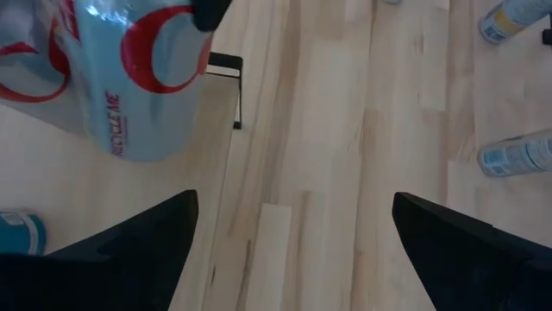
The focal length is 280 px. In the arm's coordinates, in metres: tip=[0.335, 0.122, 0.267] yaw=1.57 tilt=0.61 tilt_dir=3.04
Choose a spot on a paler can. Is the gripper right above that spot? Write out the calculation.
Paler can: pixel (139, 47)
Going straight down, the gripper lands at: (271, 224)
Offset right in the image ≈ -0.065 m
Offset up in the image ≈ 0.060 m
Image right, in the arm's axes = (cos(yaw), sin(yaw)) = (cos(1.57), sin(1.57)) = (0.001, 1.000)
Image up, in the arm's axes = (-sin(yaw), cos(yaw)) = (-1.000, 0.001)
Move = offset right × image right + offset up × image up = -0.065 × (0.001, 1.000) + 0.060 × (-1.000, 0.001) = (-0.060, -0.065) m
Target = tip + move = (0.335, 0.122) + (-0.060, -0.065) = (0.275, 0.057) m
Length of the move = √((-0.060)² + (-0.065)²) = 0.088 m
Lined up (within 0.02 m)? 0.088 ≥ 0.02, so no
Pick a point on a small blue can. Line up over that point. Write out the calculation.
Small blue can: pixel (21, 225)
Going straight down, the gripper lands at: (271, 224)
Offset right in the image ≈ -0.179 m
Offset up in the image ≈ -0.006 m
Image right, in the arm's axes = (cos(yaw), sin(yaw)) = (cos(1.57), sin(1.57)) = (0.001, 1.000)
Image up, in the arm's axes = (-sin(yaw), cos(yaw)) = (-1.000, 0.001)
Move = offset right × image right + offset up × image up = -0.179 × (0.001, 1.000) + (-0.006) × (-1.000, 0.001) = (0.006, -0.179) m
Target = tip + move = (0.335, 0.122) + (0.006, -0.179) = (0.341, -0.057) m
Length of the move = √(0.006² + (-0.179)²) = 0.179 m
Lined up before moving (within 0.02 m)? 0.179 ≥ 0.02, so no
